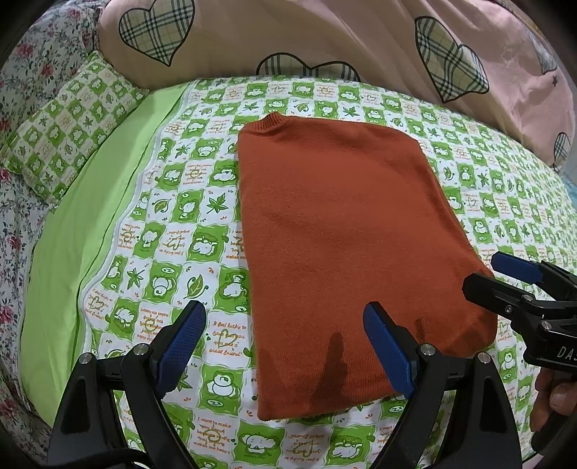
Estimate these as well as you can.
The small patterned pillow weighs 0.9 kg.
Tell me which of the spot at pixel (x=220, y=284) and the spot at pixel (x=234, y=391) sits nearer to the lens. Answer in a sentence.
When the spot at pixel (x=220, y=284) and the spot at pixel (x=234, y=391) are compared by distance to the camera, the closer is the spot at pixel (x=234, y=391).
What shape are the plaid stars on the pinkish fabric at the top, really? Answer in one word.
Hearts
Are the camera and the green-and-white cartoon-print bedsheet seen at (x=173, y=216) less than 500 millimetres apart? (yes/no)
yes
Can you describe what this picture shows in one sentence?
A rust-brown piece of fabric lies on a green-and-white patterned sheet, with a small matching pillow, pinkish fabric with plaid hearts, and black gripper fingers with blue tips around it.
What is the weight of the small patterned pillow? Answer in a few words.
0.9 kg
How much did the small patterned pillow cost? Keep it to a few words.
Can't tell from the photo.
